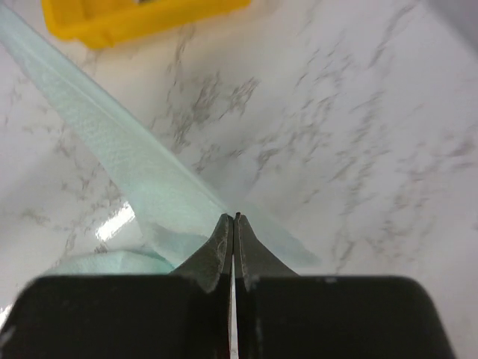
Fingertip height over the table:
20.7 centimetres
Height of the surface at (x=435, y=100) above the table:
0.0 centimetres
